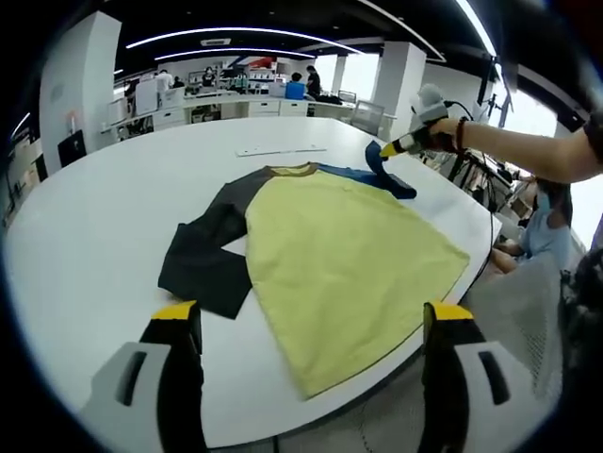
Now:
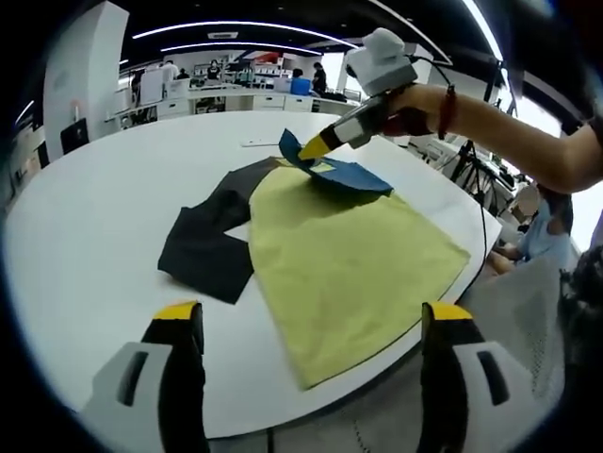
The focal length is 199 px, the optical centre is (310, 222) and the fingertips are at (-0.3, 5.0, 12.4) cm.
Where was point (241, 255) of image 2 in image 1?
[239, 270]
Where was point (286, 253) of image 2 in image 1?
[285, 265]
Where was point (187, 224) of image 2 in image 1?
[185, 240]
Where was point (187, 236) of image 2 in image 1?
[186, 252]
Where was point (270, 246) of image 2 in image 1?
[267, 258]
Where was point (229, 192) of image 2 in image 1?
[226, 206]
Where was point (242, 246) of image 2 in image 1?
[240, 261]
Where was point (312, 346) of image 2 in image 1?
[312, 357]
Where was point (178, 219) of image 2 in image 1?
[176, 235]
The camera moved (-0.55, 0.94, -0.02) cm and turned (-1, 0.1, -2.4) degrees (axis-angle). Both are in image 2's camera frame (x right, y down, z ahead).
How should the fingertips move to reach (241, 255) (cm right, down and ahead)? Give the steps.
In image 1: (239, 270)
Lens distortion: small
Corrected for the turn = (239, 270) rotated by (1, -0.1, 2.4) degrees = (237, 263)
Shift in y = 263 - 255 = 8 px, too small to triangulate
Estimated depth ≈ 23.2 cm
Right of the camera ≈ -8.4 cm
Down from the camera ≈ 4.0 cm
From the fingertips = (right, down, depth) - fingertips = (-8.4, 4.0, 23.2) - (-0.3, 5.0, 12.4) = (-8.1, -1.0, 10.8) cm
Between the fingers? no
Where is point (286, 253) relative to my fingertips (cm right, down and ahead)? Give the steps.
In image 1: (285, 265)
Lens distortion: small
Corrected for the turn = (285, 265) rotated by (1, -0.1, 2.4) degrees = (283, 260)
Shift in y = 260 - 253 = 7 px, too small to triangulate
Estimated depth ≈ 24.6 cm
Right of the camera = (x - centre x) * depth / focal length = (286 - 310) * 24.6 / 199 = -3.0 cm
Down from the camera = (y - centre y) * depth / focal length = (253 - 222) * 24.6 / 199 = 3.8 cm
From the fingertips = (right, down, depth) - fingertips = (-3.0, 3.8, 24.6) - (-0.3, 5.0, 12.4) = (-2.7, -1.2, 12.2) cm
Between the fingers? no
